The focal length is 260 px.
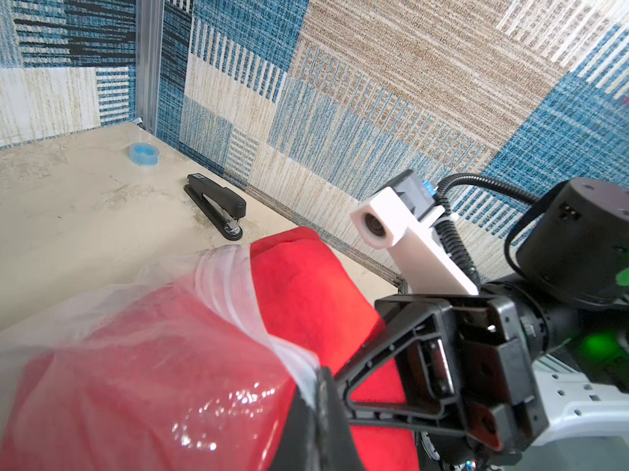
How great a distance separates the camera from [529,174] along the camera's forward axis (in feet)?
1.494

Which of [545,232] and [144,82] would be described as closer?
[545,232]

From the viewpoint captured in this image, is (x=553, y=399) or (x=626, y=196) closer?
(x=626, y=196)

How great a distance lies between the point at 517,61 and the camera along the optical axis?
390 mm

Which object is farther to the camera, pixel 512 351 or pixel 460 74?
pixel 460 74

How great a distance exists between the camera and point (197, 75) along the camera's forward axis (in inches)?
22.96

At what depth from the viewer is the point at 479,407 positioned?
0.139 meters

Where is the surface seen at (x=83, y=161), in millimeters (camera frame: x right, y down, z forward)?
(-418, -126, 478)

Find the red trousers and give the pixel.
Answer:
(311, 285)

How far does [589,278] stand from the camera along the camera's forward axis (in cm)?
15.5

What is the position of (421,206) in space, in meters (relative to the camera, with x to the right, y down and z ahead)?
(0.073, -0.019, 0.180)

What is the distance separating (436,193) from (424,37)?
1.176ft

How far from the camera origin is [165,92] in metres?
0.629

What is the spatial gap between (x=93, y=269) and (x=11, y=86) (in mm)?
329

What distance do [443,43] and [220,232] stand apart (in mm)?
477

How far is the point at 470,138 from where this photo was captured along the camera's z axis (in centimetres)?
45.6

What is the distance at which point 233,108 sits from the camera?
589 mm

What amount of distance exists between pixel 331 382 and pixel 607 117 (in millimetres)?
577
